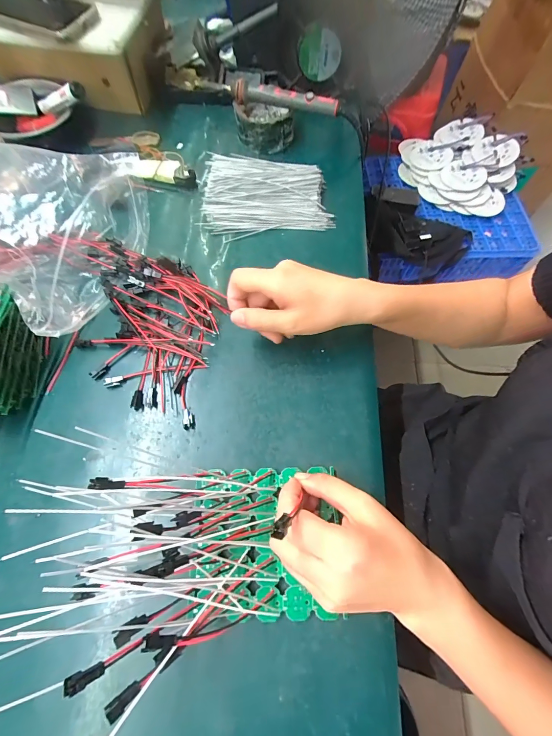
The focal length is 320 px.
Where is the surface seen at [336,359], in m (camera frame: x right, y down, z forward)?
(0.063, -0.009, 0.328)

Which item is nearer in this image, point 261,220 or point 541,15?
point 261,220

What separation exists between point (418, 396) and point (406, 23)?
0.931m

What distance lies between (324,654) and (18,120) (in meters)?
0.702

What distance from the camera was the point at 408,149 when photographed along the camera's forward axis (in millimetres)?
974

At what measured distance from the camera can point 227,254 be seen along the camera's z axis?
379mm

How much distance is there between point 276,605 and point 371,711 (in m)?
0.090

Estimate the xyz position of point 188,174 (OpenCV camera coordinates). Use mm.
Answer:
(-115, -255, 419)

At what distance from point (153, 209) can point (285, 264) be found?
24.4 cm

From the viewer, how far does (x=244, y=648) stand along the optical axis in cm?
23.8

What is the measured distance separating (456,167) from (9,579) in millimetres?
1231

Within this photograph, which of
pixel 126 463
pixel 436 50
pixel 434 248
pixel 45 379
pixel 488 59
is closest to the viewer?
pixel 126 463

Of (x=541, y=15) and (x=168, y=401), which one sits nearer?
(x=168, y=401)

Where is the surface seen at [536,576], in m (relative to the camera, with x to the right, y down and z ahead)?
(0.170, 0.136, 0.207)

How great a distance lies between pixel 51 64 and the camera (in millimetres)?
416

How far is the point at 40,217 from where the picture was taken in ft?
0.842

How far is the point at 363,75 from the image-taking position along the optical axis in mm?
801

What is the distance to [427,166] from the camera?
93.6 cm

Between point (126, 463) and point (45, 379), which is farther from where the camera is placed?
point (45, 379)

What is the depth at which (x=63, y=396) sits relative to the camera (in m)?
0.311

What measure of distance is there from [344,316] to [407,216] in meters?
0.725

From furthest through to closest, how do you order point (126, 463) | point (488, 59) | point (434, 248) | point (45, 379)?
point (488, 59), point (434, 248), point (45, 379), point (126, 463)

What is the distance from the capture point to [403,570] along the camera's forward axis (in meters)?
0.208
